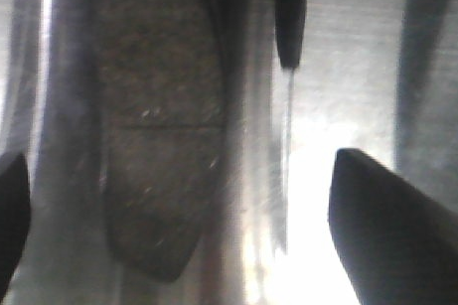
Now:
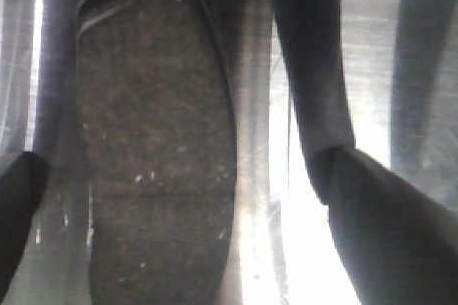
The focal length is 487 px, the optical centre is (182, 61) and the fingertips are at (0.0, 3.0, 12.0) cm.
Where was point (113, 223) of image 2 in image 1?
[124, 153]
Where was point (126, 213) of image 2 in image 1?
[135, 144]
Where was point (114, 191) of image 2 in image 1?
[125, 124]
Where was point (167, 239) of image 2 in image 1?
[168, 167]
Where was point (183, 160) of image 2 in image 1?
[182, 98]
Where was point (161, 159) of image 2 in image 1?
[164, 97]
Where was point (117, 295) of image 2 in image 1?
[125, 218]
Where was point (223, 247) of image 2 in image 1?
[214, 174]
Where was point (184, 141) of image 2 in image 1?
[183, 81]
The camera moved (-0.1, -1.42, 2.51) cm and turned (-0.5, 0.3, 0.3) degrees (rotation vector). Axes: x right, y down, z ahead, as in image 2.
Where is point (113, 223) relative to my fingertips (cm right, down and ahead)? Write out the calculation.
Match in image 1: (124, 153)
Lens distortion: small
Without the rotation = (124, 153) rotated by (0.5, -0.3, -0.3) degrees = (122, 149)
Parallax in y = 149 - 223 = -74 px
Pixels from centre = 149 - 61 = 88 px
Depth = (focal length × move down - pixels from centre × move ahead) / parallax = (487 × (-1.42) - 88 × 2.51) / (-74) = (-691.54 - 220.88) / (-74) = -912.42 / (-74) = 12.3 cm
Right of the camera = (x - centre x) × depth / focal length = (113 - 182) × 12.3 / 487 = -1.7 cm
Down from the camera = (y - centre y) × depth / focal length = (223 - 61) × 12.3 / 487 = 4.1 cm
Offset = (right, down, depth) - fingertips = (-1.7, 4.1, 12.3) - (0.0, 3.0, 12.0) = (-1.7, 1.1, 0.3) cm
Between the fingers? maybe
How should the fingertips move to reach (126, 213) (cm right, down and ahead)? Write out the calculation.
Match in image 1: (135, 144)
Lens distortion: small
Without the rotation = (135, 144) rotated by (0.5, -0.3, -0.3) degrees = (133, 140)
Parallax in y = 140 - 213 = -73 px
Pixels from centre = 140 - 61 = 79 px
Depth = (focal length × move down - pixels from centre × move ahead) / parallax = (487 × (-1.42) - 79 × 2.51) / (-73) = (-691.54 - 198.29) / (-73) = -889.83 / (-73) = 12.2 cm
Right of the camera = (x - centre x) × depth / focal length = (126 - 182) × 12.2 / 487 = -1.4 cm
Down from the camera = (y - centre y) × depth / focal length = (213 - 61) × 12.2 / 487 = 3.8 cm
Offset = (right, down, depth) - fingertips = (-1.4, 3.8, 12.2) - (0.0, 3.0, 12.0) = (-1.4, 0.8, 0.2) cm
Between the fingers? yes
